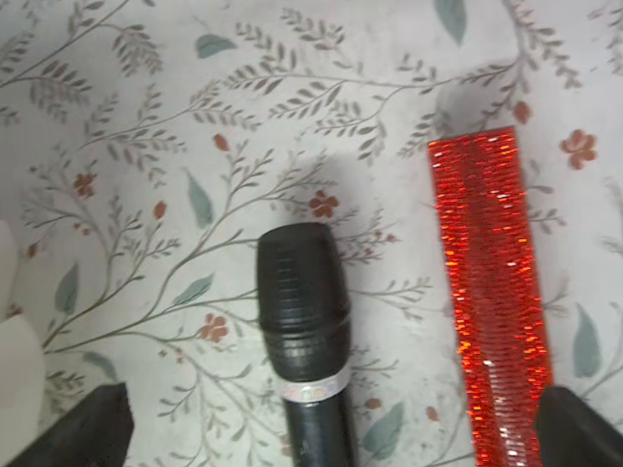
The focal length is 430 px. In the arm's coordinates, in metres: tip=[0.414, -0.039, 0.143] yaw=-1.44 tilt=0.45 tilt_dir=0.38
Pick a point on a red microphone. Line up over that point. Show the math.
Red microphone: pixel (487, 260)
Going straight down, the gripper lands at: (364, 267)
Offset right in the picture ≈ 0.055 m
Offset up in the picture ≈ 0.012 m
Picture right, in the arm's axes = (cos(yaw), sin(yaw)) = (cos(-1.44), sin(-1.44)) = (0.130, -0.991)
Picture up, in the arm's axes = (-sin(yaw), cos(yaw)) = (0.991, 0.130)
Move = offset right * picture right + offset up * picture up = 0.055 * (0.130, -0.991) + 0.012 * (0.991, 0.130) = (0.019, -0.053) m
Goal = tip + move = (0.414, -0.039) + (0.019, -0.053) = (0.433, -0.092) m
Distance to move = sqrt(0.019^2 + (-0.053)^2) = 0.056 m
Lined up already (within 0.02 m)? 0.056 >= 0.02, so no
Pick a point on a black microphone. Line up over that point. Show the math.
Black microphone: pixel (302, 300)
Going straight down, the gripper lands at: (364, 267)
Offset right in the picture ≈ -0.026 m
Offset up in the picture ≈ -0.006 m
Picture right, in the arm's axes = (cos(yaw), sin(yaw)) = (cos(-1.44), sin(-1.44)) = (0.130, -0.991)
Picture up, in the arm's axes = (-sin(yaw), cos(yaw)) = (0.991, 0.130)
Move = offset right * picture right + offset up * picture up = -0.026 * (0.130, -0.991) + (-0.006) * (0.991, 0.130) = (-0.009, 0.025) m
Goal = tip + move = (0.414, -0.039) + (-0.009, 0.025) = (0.405, -0.014) m
Distance to move = sqrt((-0.009)^2 + 0.025^2) = 0.027 m
Lined up already (within 0.02 m)? 0.027 >= 0.02, so no
